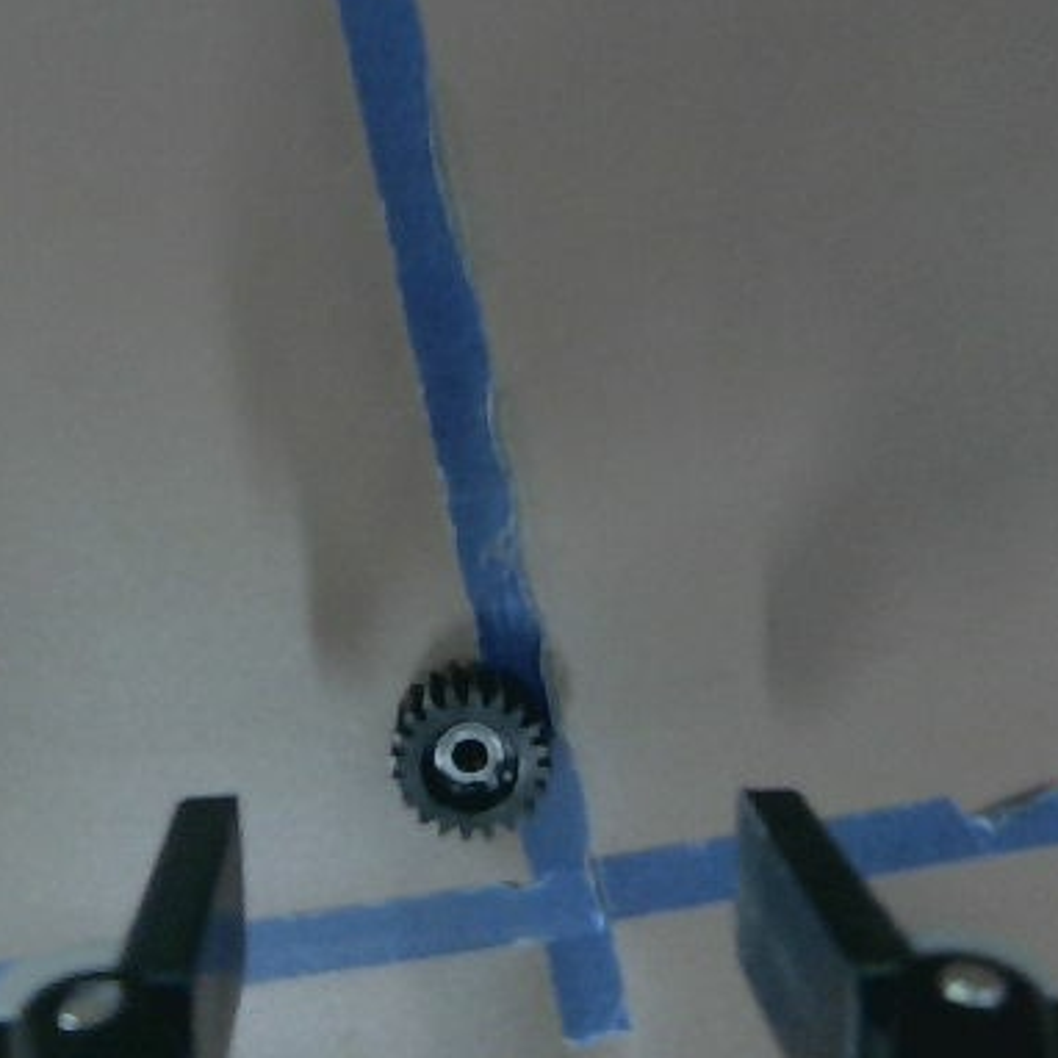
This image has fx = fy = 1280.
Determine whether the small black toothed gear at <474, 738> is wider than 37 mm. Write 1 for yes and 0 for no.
0
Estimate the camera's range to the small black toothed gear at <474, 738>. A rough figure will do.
~7 in
